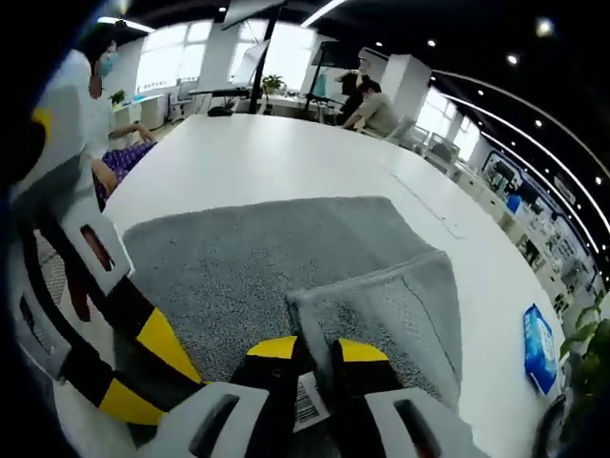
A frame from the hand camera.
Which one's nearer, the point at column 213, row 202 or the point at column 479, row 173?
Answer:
The point at column 213, row 202
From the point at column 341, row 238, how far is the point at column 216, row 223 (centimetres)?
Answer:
11.9 centimeters
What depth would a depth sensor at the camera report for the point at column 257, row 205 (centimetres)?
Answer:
19.8 centimeters
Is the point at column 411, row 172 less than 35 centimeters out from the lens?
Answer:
No
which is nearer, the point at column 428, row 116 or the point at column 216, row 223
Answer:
The point at column 216, row 223
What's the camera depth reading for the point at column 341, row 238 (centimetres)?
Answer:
19.6 centimeters
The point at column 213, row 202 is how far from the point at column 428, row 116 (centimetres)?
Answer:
572.7 centimeters
